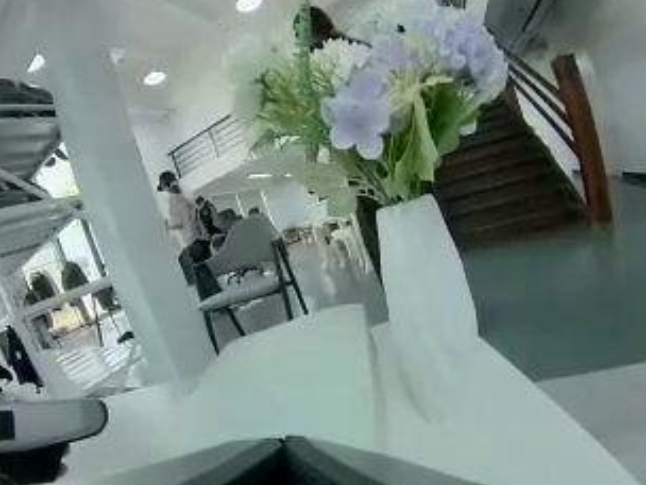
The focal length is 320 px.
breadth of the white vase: 7.0 centimetres
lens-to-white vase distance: 25.2 centimetres
